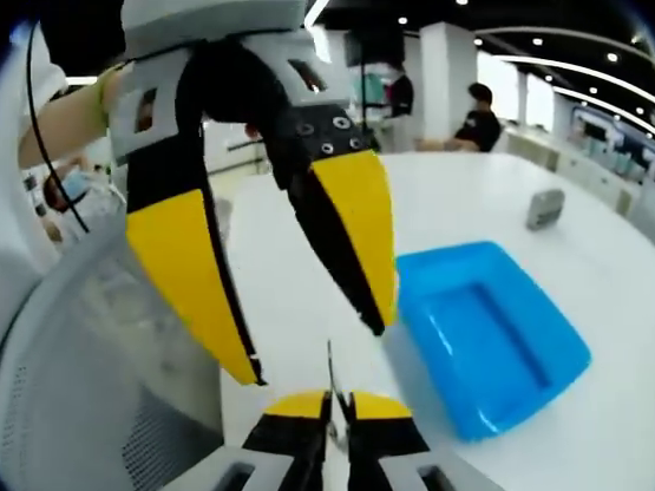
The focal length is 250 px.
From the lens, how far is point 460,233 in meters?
0.34

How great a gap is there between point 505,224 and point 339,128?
41.9 cm

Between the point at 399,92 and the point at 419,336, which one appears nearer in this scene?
the point at 419,336

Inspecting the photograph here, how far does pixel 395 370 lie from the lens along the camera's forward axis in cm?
18.0

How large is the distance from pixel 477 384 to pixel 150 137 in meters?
0.24

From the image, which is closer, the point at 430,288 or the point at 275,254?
the point at 430,288

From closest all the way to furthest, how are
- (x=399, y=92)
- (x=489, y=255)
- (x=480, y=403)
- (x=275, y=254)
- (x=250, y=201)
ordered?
(x=480, y=403), (x=489, y=255), (x=275, y=254), (x=250, y=201), (x=399, y=92)

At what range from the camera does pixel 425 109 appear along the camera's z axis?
3435mm

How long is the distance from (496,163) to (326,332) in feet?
2.87

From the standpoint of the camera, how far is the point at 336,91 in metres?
0.08

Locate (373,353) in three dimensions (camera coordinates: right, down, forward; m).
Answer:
(0.039, 0.091, 0.196)

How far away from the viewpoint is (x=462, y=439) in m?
0.12

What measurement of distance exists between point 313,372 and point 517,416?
0.516 ft

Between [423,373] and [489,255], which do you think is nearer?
[423,373]

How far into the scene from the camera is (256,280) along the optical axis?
0.29 meters

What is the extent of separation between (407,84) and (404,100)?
0.671 feet

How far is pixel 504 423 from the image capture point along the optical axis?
85 mm

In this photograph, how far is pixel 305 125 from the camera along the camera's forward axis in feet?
0.23

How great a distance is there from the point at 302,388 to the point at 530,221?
44.3 cm

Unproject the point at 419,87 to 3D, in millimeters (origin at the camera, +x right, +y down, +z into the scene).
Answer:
(1523, -2743, 3471)

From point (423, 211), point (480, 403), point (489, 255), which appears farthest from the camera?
point (423, 211)

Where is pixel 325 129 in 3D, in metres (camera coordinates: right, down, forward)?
(-0.001, -0.036, 0.072)

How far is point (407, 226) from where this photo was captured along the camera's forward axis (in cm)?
37.0
